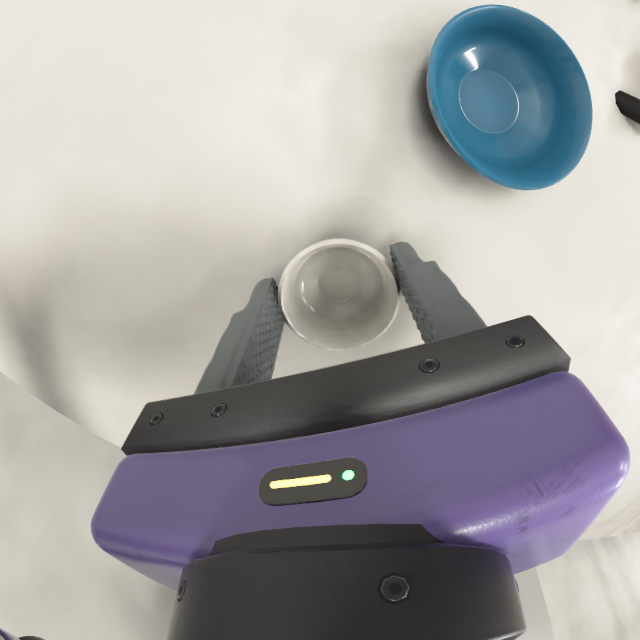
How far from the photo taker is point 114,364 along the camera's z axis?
0.919 ft

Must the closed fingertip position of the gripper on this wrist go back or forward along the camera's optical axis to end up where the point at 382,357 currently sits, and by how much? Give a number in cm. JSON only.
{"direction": "back", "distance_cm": 10.9}

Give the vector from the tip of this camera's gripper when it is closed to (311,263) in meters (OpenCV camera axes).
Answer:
(-0.014, -0.009, 0.000)

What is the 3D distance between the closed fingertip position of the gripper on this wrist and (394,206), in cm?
6.9

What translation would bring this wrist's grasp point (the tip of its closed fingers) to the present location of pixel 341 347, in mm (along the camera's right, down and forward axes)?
(3, 39, 4)

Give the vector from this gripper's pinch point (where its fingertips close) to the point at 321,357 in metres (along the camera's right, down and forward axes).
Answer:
(-0.008, 0.054, 0.082)

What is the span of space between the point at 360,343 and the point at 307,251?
0.062 meters

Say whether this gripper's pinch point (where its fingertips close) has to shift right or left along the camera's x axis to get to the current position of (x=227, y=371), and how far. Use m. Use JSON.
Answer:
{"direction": "left", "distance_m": 0.041}

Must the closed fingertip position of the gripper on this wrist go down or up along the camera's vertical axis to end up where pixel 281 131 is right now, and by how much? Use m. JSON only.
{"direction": "up", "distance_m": 0.096}

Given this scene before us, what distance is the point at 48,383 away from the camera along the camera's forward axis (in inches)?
11.96

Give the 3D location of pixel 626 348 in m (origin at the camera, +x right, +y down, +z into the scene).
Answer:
(0.351, 0.033, 0.257)

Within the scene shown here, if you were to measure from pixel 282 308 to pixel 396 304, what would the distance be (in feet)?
0.202

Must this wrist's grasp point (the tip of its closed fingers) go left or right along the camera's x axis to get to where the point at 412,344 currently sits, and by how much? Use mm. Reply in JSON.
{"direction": "right", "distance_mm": 66}

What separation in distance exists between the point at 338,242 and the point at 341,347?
6.2cm

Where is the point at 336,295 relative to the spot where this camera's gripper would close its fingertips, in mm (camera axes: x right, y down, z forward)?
(1, 8, 14)

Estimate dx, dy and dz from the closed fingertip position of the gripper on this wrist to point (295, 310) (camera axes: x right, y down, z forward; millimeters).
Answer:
(-23, 18, 2)

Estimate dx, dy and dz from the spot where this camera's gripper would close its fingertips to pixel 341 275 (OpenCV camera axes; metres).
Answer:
(0.004, -0.003, 0.007)

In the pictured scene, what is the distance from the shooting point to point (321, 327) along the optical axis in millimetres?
196

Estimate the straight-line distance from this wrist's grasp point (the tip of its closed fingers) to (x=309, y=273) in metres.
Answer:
0.016

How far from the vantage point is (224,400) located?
7.8cm
